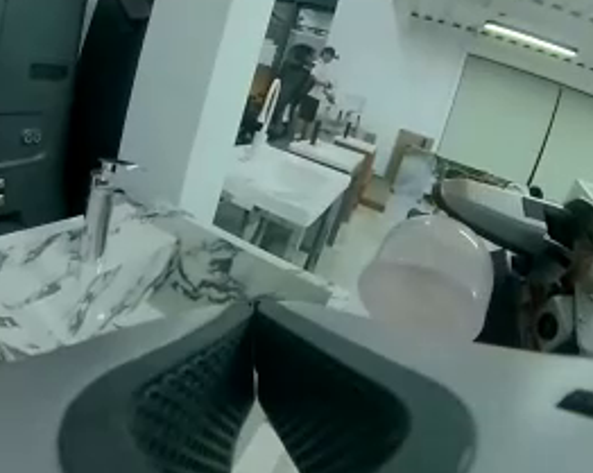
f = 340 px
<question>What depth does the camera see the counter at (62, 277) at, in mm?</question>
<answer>451 millimetres.</answer>
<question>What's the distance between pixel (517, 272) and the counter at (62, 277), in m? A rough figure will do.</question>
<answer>0.54 metres.</answer>
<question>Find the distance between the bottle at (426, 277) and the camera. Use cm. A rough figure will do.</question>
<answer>20 centimetres.</answer>
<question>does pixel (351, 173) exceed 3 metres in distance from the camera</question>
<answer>No.</answer>
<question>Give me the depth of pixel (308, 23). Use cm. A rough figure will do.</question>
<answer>523 centimetres.</answer>
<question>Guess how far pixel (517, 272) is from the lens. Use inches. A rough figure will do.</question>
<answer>9 inches.</answer>
